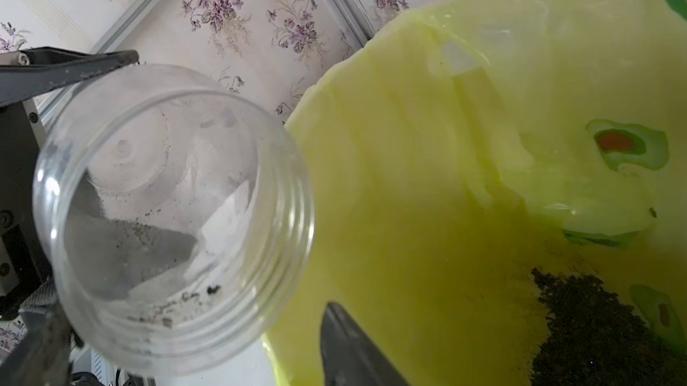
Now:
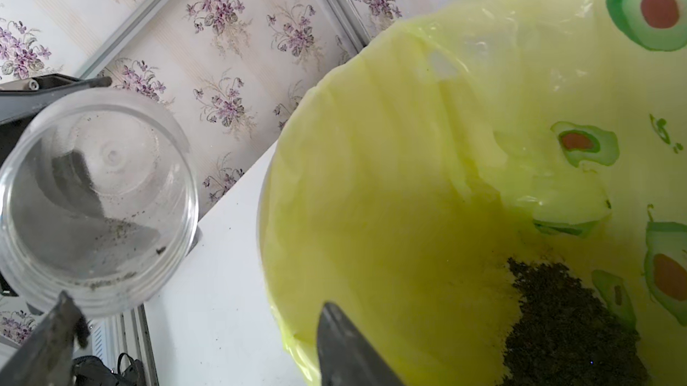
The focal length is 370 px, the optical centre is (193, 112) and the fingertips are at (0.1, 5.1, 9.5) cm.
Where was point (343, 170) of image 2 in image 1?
[347, 177]
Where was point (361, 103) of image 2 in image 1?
[367, 101]
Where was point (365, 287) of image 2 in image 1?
[373, 307]
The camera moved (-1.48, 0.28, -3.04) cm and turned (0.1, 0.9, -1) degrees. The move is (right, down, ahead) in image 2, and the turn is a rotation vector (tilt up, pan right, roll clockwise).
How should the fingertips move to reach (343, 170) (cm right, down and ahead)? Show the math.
Match in image 1: (347, 177)
Lens distortion: small
Corrected for the turn = (347, 177) rotated by (-0.1, -0.9, 1) degrees = (339, 180)
Shift in y = 180 - 170 = 10 px
Pixels from centre = 180 - 112 = 68 px
Depth = (focal length * move down - pixels from centre * move ahead) / shift = (370 * 0.28 - 68 * (-3.04)) / 10 = (103.6 - (-206.72)) / 10 = 310.32 / 10 = 31.0 cm
Right of the camera ~ 12.6 cm
Down from the camera ~ 4.6 cm
From the fingertips = (right, down, depth) - fingertips = (12.6, 4.6, 31.0) - (0.1, 5.1, 9.5) = (12.5, -0.5, 21.5) cm
Between the fingers? no
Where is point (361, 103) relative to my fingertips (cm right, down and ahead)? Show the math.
Match in image 1: (367, 101)
Lens distortion: small
Corrected for the turn = (367, 101) rotated by (-0.1, -0.9, 1) degrees = (360, 105)
Shift in y = 105 - 103 = 2 px, too small to triangulate
Depth ~ 31.3 cm
Right of the camera = (x - centre x) * depth / focal length = (361 - 193) * 31.3 / 370 = 14.2 cm
Down from the camera = (y - centre y) * depth / focal length = (103 - 112) * 31.3 / 370 = -0.8 cm
From the fingertips = (right, down, depth) - fingertips = (14.2, -0.8, 31.3) - (0.1, 5.1, 9.5) = (14.1, -5.9, 21.8) cm
Between the fingers? no
